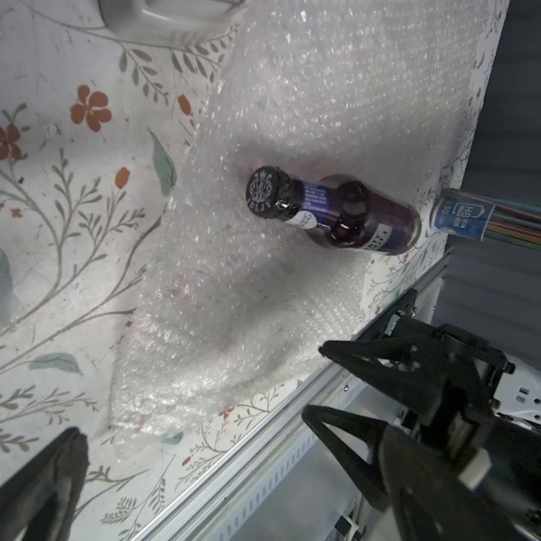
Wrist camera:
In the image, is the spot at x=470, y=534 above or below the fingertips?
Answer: below
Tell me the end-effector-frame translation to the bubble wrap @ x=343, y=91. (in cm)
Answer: 9 cm to the right, 10 cm up and 22 cm forward
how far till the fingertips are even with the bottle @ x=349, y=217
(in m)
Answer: 0.13 m
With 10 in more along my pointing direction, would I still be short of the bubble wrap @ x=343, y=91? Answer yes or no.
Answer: no
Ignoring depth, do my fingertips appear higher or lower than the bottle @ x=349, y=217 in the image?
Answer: lower
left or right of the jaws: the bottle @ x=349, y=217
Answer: right
